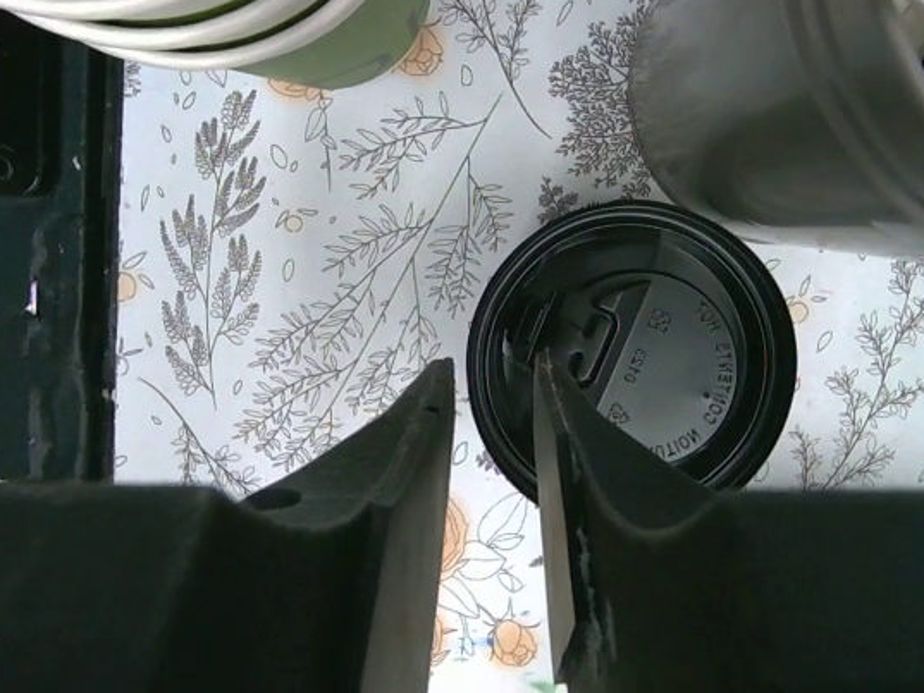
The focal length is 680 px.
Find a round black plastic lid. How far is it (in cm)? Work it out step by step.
Position in the image: (661, 313)
Endpoints: (468, 357), (793, 337)
Size in the image = sqrt((793 - 468)^2 + (357 - 337)^2) = 326 px
Actual size: about 9.3 cm
Depth = focal length * actual size / size in the image = 680 * 9.3 / 326 = 19.4 cm
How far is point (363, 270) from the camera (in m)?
0.238
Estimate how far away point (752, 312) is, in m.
0.193
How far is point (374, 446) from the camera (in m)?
0.095
